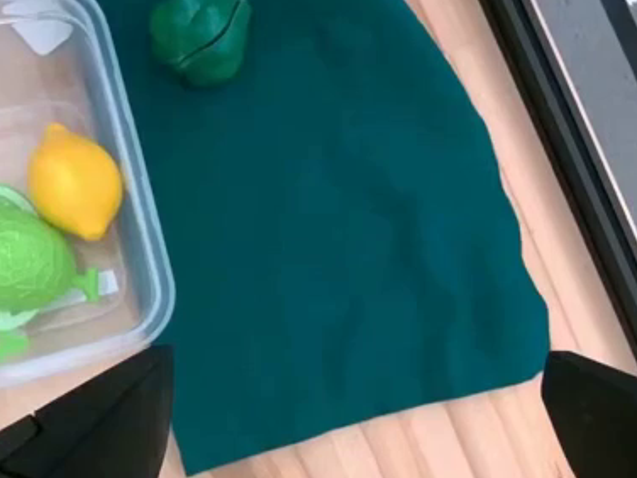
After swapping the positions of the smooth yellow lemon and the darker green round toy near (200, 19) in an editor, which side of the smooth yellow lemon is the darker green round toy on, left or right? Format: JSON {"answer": "left"}
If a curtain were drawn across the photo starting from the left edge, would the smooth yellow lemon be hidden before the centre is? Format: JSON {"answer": "yes"}
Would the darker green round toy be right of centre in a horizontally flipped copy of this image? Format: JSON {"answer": "yes"}
